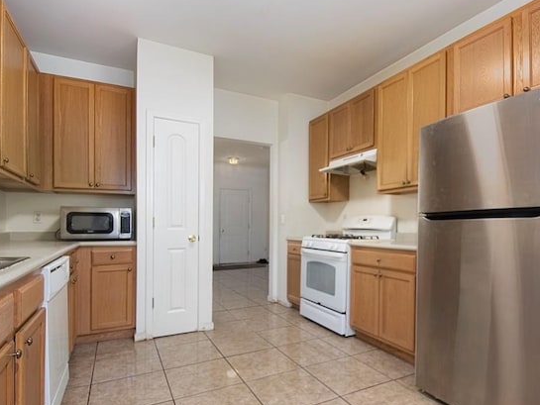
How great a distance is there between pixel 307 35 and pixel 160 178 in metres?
1.86

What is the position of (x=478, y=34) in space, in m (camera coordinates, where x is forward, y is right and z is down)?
(2.19, 1.44, -1.17)

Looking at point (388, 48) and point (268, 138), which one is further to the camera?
point (268, 138)

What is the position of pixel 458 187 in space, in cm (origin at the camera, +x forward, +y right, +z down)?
(178, 106, -8)

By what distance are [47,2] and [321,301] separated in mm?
3474

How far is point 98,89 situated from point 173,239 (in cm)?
165

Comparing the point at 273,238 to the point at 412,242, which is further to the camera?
the point at 273,238

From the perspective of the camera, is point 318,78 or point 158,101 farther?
point 318,78

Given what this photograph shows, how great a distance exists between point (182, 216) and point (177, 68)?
1419mm

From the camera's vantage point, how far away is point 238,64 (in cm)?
336

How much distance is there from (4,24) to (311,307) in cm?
335

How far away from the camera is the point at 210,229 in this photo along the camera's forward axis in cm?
317

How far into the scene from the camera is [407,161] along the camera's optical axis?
2.73 metres

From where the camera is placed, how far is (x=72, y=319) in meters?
2.45

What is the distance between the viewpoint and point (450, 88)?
7.83ft

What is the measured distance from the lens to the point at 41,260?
5.00 feet

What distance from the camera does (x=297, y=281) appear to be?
3823 mm

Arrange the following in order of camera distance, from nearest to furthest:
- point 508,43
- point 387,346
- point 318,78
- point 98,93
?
point 508,43, point 387,346, point 98,93, point 318,78

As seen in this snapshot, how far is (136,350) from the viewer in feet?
8.72

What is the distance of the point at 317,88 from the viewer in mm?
3968

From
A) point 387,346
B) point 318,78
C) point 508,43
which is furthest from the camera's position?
point 318,78

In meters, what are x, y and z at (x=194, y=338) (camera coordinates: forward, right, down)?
(2.91, -0.69, 1.24)

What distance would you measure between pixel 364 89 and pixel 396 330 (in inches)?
104
